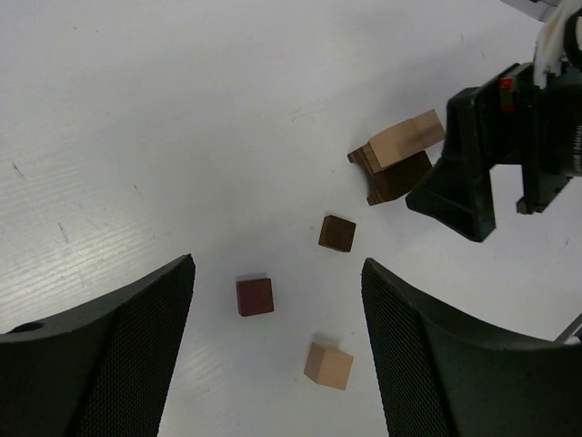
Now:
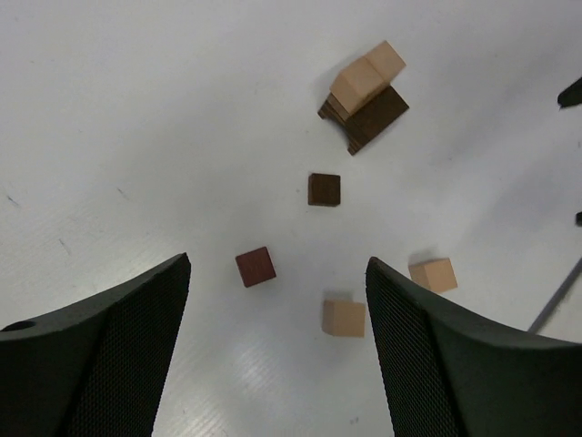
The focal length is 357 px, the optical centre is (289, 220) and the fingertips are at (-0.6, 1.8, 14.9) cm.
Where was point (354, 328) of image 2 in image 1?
[336, 378]
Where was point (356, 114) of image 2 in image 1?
[388, 169]
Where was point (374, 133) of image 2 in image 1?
[400, 192]
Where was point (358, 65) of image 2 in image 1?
[404, 126]
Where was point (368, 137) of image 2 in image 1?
[393, 194]
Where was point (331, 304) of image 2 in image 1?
[319, 349]
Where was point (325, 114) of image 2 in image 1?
[355, 159]
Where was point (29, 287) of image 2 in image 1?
[14, 270]
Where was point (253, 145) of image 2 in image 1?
[279, 172]
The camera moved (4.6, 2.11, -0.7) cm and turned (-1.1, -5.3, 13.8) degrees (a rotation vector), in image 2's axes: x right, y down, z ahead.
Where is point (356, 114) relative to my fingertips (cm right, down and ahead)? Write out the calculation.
Match in image 1: (388, 169)
Lens distortion: small
With the camera's turn undone = (388, 169) rotated by (1.1, 5.3, -13.8) degrees = (408, 134)
Shift in x = 408 - 356 = 52 px
Pixels from centre = 408 - 289 = 119 px
Depth = (focal length * move right - pixels from centre * move ahead) / shift = (357 * 4.6 - 119 * (-0.7)) / 52 = (1642.2 - (-83.3)) / 52 = 1725.5 / 52 = 33.2 cm
Right of the camera = (x - centre x) * depth / focal length = (356 - 289) * 33.2 / 357 = 6.2 cm
Down from the camera = (y - centre y) * depth / focal length = (114 - 220) * 33.2 / 357 = -9.9 cm
Offset = (right, down, depth) - fingertips = (6.2, -9.9, 33.2) - (-0.6, 1.8, 14.9) = (6.8, -11.7, 18.3) cm
Between the fingers? no
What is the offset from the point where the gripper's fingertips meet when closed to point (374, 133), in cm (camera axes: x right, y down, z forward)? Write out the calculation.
Match in image 1: (400, 192)
Lens distortion: small
With the camera's turn undone = (400, 192) rotated by (1.1, 5.3, -13.8) degrees = (426, 153)
Shift in x = 426 - 374 = 52 px
Pixels from centre = 426 - 289 = 137 px
Depth = (focal length * move right - pixels from centre * move ahead) / shift = (357 * 4.6 - 137 * (-0.7)) / 52 = (1642.2 - (-95.9)) / 52 = 1738.1 / 52 = 33.4 cm
Right of the camera = (x - centre x) * depth / focal length = (374 - 289) * 33.4 / 357 = 8.0 cm
Down from the camera = (y - centre y) * depth / focal length = (133 - 220) * 33.4 / 357 = -8.1 cm
Offset = (right, down, depth) - fingertips = (8.0, -8.1, 33.4) - (-0.6, 1.8, 14.9) = (8.6, -9.9, 18.5) cm
Between the fingers? no
